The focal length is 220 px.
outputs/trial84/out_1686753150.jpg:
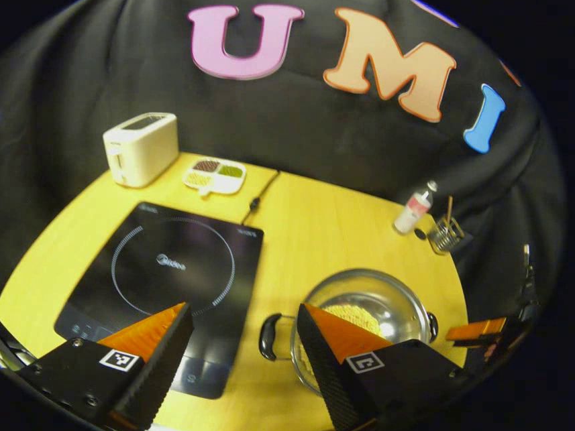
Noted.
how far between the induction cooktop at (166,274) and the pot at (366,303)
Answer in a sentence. A string stretched from the induction cooktop at (166,274) to the pot at (366,303) would measure 327 mm.
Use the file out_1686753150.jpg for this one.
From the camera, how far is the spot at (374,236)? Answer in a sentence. Along the camera's viewing axis, the spot at (374,236) is 509 mm out.
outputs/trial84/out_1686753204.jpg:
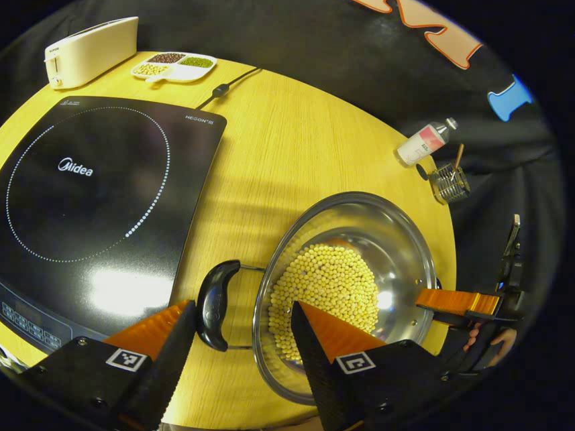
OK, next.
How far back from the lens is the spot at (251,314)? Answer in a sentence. The camera is separated from the spot at (251,314) by 190 mm.
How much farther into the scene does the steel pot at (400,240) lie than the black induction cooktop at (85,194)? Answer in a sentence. The extra depth of the steel pot at (400,240) over the black induction cooktop at (85,194) is 119 mm.
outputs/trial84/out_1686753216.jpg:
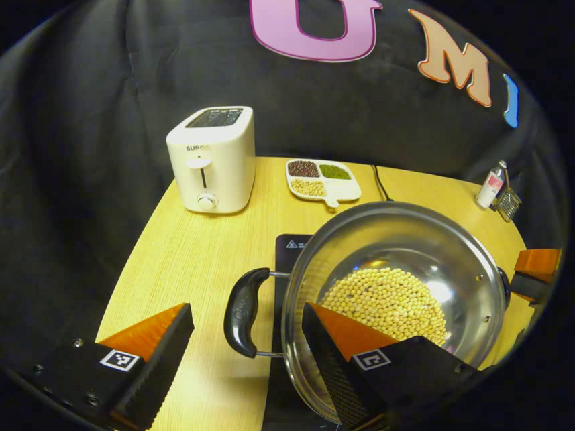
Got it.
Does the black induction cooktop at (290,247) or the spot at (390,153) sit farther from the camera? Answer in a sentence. Comparing the spot at (390,153) and the black induction cooktop at (290,247), the more distant object is the spot at (390,153).
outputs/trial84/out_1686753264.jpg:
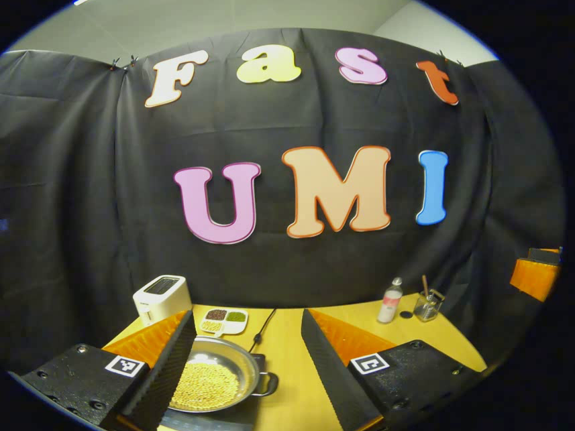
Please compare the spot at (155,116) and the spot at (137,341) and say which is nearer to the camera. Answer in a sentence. Of the spot at (155,116) and the spot at (137,341), the one in front from the camera's view is the spot at (137,341).
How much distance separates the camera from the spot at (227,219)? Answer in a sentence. The z-distance from the camera to the spot at (227,219) is 660 mm.
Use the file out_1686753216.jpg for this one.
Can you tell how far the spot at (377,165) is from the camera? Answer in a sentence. The range from the camera to the spot at (377,165) is 535 mm.
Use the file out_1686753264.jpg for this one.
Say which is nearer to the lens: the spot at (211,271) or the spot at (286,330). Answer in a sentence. Of the two, the spot at (211,271) and the spot at (286,330), the one nearest the camera is the spot at (286,330).
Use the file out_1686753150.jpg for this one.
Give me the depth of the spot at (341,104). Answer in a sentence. The depth of the spot at (341,104) is 464 mm.
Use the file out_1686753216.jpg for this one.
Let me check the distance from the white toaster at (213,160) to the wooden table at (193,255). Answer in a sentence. As the crow flies, the white toaster at (213,160) to the wooden table at (193,255) is 152 mm.
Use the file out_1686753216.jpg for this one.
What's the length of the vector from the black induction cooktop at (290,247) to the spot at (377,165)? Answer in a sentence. The straight-line distance between the black induction cooktop at (290,247) and the spot at (377,165) is 415 mm.
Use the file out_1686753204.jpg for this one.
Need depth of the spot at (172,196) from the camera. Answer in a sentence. Along the camera's viewing axis, the spot at (172,196) is 162 mm out.
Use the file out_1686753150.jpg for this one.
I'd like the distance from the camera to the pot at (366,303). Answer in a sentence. The pot at (366,303) has a depth from the camera of 325 mm.
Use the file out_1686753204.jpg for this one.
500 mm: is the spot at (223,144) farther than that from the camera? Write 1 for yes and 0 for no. 0
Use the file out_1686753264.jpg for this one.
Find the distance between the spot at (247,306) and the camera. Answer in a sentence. The distance from the camera to the spot at (247,306) is 698 mm.
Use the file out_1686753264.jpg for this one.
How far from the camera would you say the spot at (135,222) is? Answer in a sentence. The camera's distance to the spot at (135,222) comes out to 656 mm.
